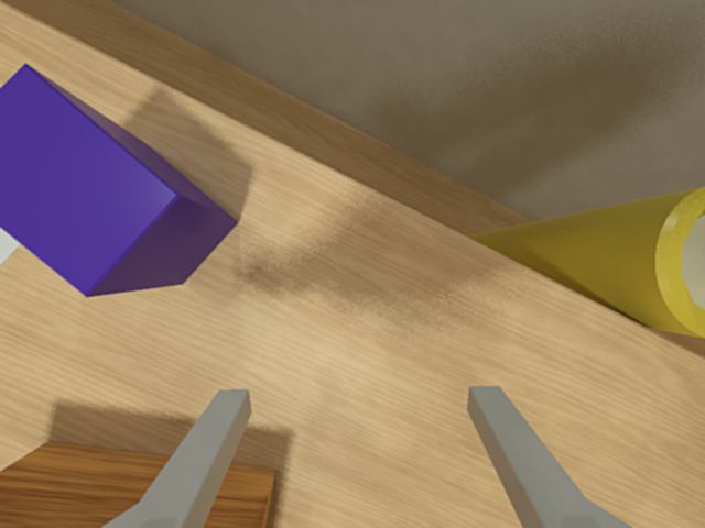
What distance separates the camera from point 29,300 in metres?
0.160

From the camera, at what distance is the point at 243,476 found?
159mm

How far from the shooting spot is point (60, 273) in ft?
0.322

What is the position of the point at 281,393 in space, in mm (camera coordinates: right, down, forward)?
(-39, 72, 170)

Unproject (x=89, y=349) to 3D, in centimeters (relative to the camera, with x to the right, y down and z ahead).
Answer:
(-13.9, 4.5, 16.2)

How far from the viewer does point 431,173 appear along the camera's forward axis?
0.950 metres

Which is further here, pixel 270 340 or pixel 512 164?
pixel 512 164

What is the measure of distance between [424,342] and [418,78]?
60.3 centimetres

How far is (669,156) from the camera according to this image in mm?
512

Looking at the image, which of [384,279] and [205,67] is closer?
[384,279]

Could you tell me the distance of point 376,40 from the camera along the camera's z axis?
1.845 feet

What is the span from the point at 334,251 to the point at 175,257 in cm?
7.8

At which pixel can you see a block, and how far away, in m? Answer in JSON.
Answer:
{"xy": [96, 195], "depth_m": 0.099}

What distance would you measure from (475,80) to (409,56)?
0.128m

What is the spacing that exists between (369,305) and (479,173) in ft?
2.634

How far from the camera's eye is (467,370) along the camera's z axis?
179mm

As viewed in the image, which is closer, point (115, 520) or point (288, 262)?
point (115, 520)

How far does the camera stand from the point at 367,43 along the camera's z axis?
1.903 ft
